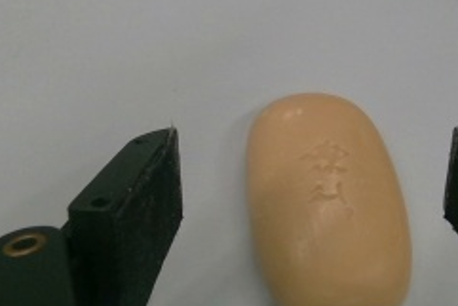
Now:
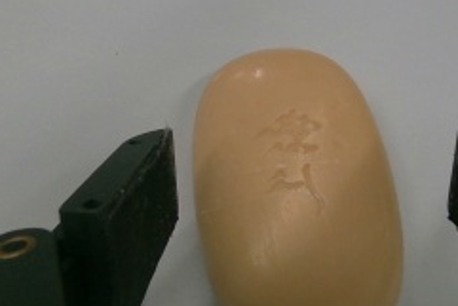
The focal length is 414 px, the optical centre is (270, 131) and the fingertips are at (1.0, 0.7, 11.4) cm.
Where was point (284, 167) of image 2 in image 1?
[322, 183]
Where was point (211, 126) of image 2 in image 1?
[261, 151]
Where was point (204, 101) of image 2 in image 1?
[253, 132]
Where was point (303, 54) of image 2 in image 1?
[332, 97]
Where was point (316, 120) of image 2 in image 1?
[345, 149]
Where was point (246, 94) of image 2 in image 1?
[288, 127]
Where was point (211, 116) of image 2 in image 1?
[262, 143]
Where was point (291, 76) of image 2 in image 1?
[324, 115]
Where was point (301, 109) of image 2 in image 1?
[333, 140]
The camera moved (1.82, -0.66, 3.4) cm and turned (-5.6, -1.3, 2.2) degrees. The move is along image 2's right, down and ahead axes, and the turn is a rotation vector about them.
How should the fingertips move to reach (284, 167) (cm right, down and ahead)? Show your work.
Same point in image 1: (322, 183)
Lens distortion: small
Corrected for the turn = (322, 183) rotated by (5.6, 1.3, -2.2) degrees = (332, 140)
Parallax in x = 332 − 284 = 48 px
Pixels from centre = 332 − 270 = 62 px
Depth = (focal length × move right − pixels from centre × move ahead) / parallax = (414 × 1.82 − 62 × 3.4) / 48 = (753.48 − 210.8) / 48 = 542.68 / 48 = 11.3 cm
Right of the camera = (x − centre x) × depth / focal length = (284 − 270) × 11.3 / 414 = 0.4 cm
Down from the camera = (y − centre y) × depth / focal length = (167 − 131) × 11.3 / 414 = 1.0 cm
From the fingertips = (right, down, depth) − fingertips = (0.4, 1.0, 11.3) − (1.0, 0.7, 11.4) = (-0.6, 0.3, -0.1) cm
Between the fingers? yes
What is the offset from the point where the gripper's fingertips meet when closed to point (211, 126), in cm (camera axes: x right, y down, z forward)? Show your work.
Same point in image 1: (261, 151)
Lens distortion: small
Corrected for the turn = (261, 151) rotated by (5.6, 1.3, -2.2) degrees = (270, 111)
Parallax in x = 270 − 211 = 59 px
Pixels from centre = 270 − 270 = 0 px
Depth = (focal length × move right − pixels from centre × move ahead) / parallax = (414 × 1.82 − 0 × 3.4) / 59 = (753.48 − 0) / 59 = 753.48 / 59 = 12.8 cm
Right of the camera = (x − centre x) × depth / focal length = (211 − 270) × 12.8 / 414 = -1.8 cm
Down from the camera = (y − centre y) × depth / focal length = (126 − 131) × 12.8 / 414 = -0.2 cm
From the fingertips = (right, down, depth) − fingertips = (-1.8, -0.2, 12.8) − (1.0, 0.7, 11.4) = (-2.8, -0.9, 1.4) cm
Between the fingers? no
